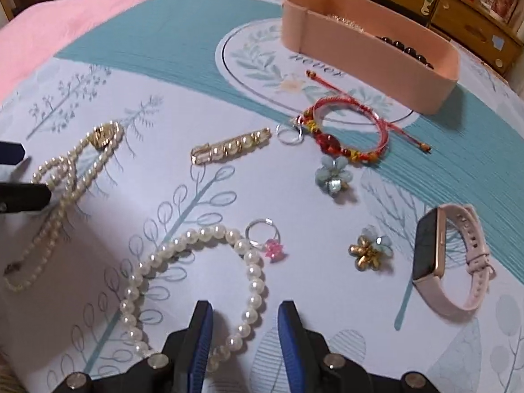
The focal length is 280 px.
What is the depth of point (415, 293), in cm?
13.2
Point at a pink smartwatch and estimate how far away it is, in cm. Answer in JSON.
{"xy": [450, 256], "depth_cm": 14.0}
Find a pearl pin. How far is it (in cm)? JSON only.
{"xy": [230, 146], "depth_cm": 16.3}
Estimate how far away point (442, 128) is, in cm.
18.5
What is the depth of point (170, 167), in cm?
16.2
